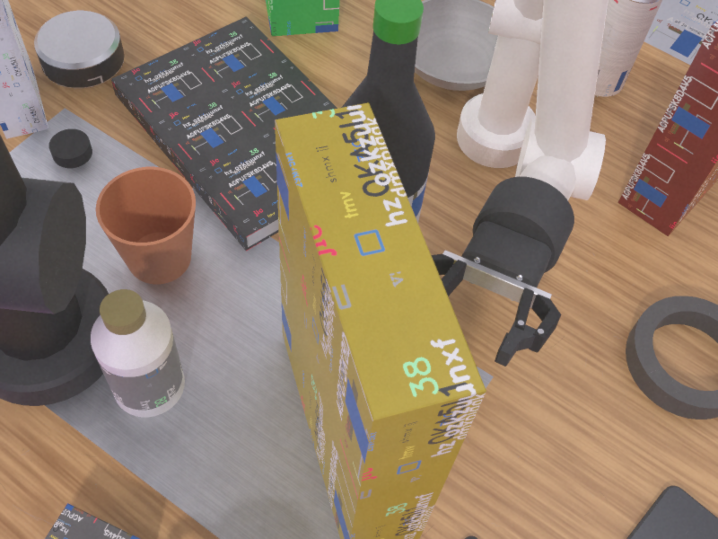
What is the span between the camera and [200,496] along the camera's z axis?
0.650 metres

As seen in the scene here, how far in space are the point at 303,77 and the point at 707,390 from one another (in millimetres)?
487

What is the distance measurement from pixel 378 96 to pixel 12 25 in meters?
0.382

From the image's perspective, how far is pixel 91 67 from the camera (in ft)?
2.772

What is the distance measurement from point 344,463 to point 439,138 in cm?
42.8

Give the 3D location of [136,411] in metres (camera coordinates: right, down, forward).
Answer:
(-0.177, 0.114, 0.674)

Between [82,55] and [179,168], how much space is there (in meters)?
0.162

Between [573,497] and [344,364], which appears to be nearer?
[344,364]

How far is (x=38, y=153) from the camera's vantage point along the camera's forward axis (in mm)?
820

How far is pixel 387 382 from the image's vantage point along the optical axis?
0.412 metres

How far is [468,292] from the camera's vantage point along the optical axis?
76.4 centimetres

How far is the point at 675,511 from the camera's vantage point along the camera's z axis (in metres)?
0.658

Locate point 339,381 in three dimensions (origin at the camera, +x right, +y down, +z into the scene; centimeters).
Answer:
(-1.1, 6.3, 47.5)

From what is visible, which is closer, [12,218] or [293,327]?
[12,218]

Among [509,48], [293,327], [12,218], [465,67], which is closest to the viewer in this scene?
[12,218]

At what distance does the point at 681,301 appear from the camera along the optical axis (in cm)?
74.4

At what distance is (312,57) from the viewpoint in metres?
0.913
